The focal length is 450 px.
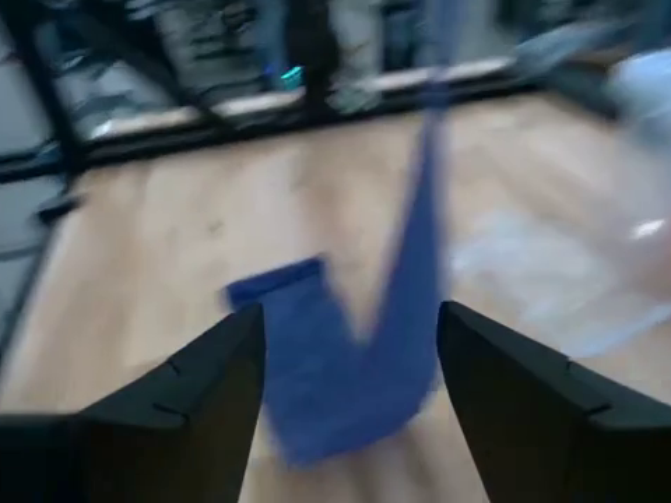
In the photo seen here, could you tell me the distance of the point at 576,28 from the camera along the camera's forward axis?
67.89 inches

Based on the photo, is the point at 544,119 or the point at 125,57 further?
the point at 544,119

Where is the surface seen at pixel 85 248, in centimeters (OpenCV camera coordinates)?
(-27.2, -0.4, 47.9)

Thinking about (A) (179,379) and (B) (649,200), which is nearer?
(A) (179,379)

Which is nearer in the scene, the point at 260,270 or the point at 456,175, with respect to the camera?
the point at 260,270

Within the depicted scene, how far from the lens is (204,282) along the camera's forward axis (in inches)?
16.62

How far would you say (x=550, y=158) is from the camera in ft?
1.851

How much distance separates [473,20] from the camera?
380.7cm

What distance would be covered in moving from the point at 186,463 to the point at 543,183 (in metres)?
0.540

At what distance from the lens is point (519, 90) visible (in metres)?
0.744

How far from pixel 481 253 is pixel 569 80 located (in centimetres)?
45.2

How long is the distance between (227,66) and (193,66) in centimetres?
28.0

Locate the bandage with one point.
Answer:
(343, 365)

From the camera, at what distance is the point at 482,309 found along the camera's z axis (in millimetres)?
376

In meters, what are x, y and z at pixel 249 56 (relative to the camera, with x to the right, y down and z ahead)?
(-0.643, -1.452, 3.329)

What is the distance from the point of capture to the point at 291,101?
0.733 m

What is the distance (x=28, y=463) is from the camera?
33mm

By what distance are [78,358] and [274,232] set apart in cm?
21.7
